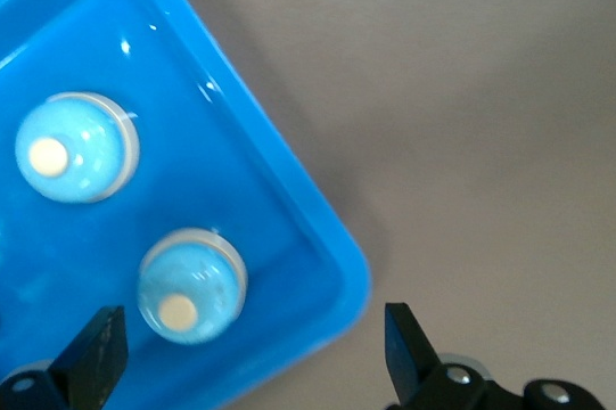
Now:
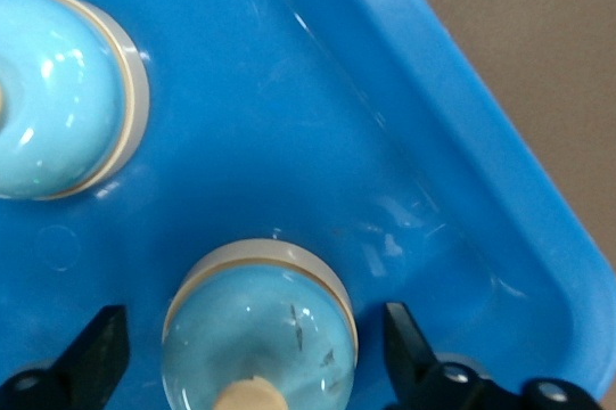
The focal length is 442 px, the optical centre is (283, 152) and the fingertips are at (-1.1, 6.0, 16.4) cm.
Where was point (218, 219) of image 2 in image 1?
[175, 214]
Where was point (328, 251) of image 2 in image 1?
[234, 237]
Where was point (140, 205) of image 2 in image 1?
[134, 205]
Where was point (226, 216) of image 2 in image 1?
[179, 213]
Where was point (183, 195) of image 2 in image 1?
[159, 200]
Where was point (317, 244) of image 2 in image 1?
[227, 233]
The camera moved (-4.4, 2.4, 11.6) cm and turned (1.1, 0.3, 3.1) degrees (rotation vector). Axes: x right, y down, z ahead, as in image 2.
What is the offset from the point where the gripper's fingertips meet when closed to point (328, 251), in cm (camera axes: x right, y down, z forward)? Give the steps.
Same point in image 1: (234, 237)
Lens distortion: small
Corrected for the turn = (234, 237) rotated by (-1.1, -0.3, -3.1) degrees = (236, 248)
Shift in x = 236 - 328 = -92 px
Pixels from centre = 236 - 283 = -47 px
Depth = (focal length * move right - pixels from centre * move ahead) / shift = (442 * (-4.4) - (-47) * 11.6) / (-92) = (-1944.8 - (-545.2)) / (-92) = -1399.6 / (-92) = 15.2 cm
Right of the camera = (x - centre x) * depth / focal length = (328 - 283) * 15.2 / 442 = 1.5 cm
Down from the camera = (y - centre y) * depth / focal length = (251 - 152) * 15.2 / 442 = 3.4 cm
From the fingertips = (right, down, depth) - fingertips = (1.5, 3.4, 15.2) - (-1.1, 6.0, 16.4) = (2.6, -2.6, -1.2) cm
Between the fingers? no
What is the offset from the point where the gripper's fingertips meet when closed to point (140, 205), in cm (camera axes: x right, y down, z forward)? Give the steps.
Same point in image 1: (134, 205)
Lens distortion: small, but there's too little parallax to triangulate reliably
Estimated depth: about 14.9 cm
Right of the camera = (x - centre x) * depth / focal length = (140 - 283) * 14.9 / 442 = -4.8 cm
Down from the camera = (y - centre y) * depth / focal length = (205 - 152) * 14.9 / 442 = 1.8 cm
From the fingertips = (right, down, depth) - fingertips = (-4.8, 1.8, 14.9) - (-1.1, 6.0, 16.4) = (-3.7, -4.2, -1.5) cm
Between the fingers? no
